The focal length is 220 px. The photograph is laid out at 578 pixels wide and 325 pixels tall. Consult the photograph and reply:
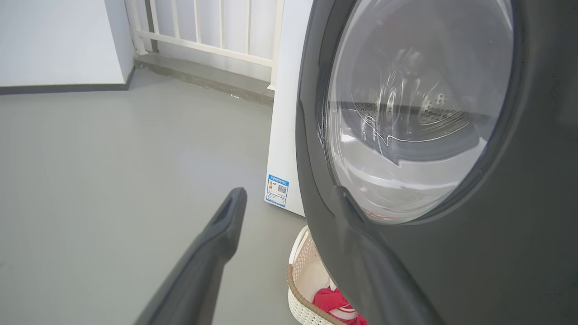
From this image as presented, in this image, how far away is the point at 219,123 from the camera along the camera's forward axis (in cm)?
113.9

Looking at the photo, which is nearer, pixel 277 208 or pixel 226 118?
pixel 277 208

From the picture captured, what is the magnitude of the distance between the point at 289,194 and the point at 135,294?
44.4 centimetres

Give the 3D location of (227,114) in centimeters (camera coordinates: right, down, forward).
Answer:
(-33.1, -23.5, 121.4)

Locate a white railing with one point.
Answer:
[205, 47]

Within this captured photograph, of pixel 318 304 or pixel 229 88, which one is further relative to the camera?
pixel 229 88

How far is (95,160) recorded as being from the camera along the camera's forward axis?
0.819 metres

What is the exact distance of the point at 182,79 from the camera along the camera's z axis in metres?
1.490

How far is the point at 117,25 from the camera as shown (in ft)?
4.144

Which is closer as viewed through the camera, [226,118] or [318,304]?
[318,304]

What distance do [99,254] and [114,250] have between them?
3.3 centimetres

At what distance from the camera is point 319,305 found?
1.551 feet

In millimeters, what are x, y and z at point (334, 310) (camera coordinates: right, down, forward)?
(97, 317, 449)

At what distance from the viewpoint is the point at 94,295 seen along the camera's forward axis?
46.6cm

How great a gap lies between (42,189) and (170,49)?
4.073ft

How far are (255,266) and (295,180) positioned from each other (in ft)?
0.822

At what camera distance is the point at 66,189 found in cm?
68.4

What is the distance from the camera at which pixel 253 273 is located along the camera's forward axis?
56.1 centimetres
